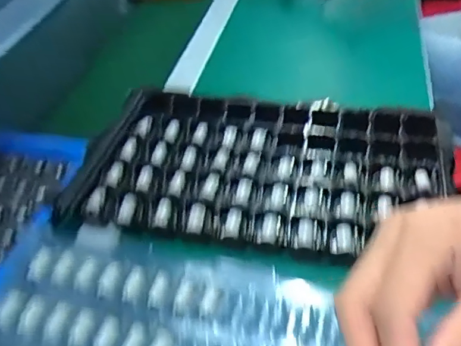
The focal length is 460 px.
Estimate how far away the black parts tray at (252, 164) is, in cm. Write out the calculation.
Edges: (81, 164), (455, 192)
Physical size: about 37.2 cm
Apparent size = sqrt((455 - 81)^2 + (192 - 164)^2) = 375 px
Distance from the camera = focal length * physical size / apparent size = 460 * 37.2 / 375 = 45.6 cm
